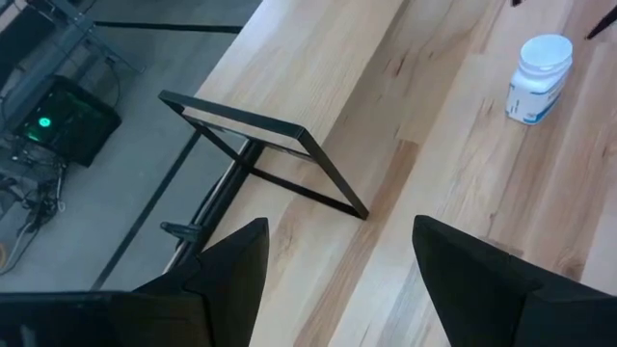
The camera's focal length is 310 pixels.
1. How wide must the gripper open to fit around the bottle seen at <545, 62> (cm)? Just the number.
4.7
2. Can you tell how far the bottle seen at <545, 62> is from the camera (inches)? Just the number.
11.0
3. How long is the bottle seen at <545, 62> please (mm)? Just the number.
89
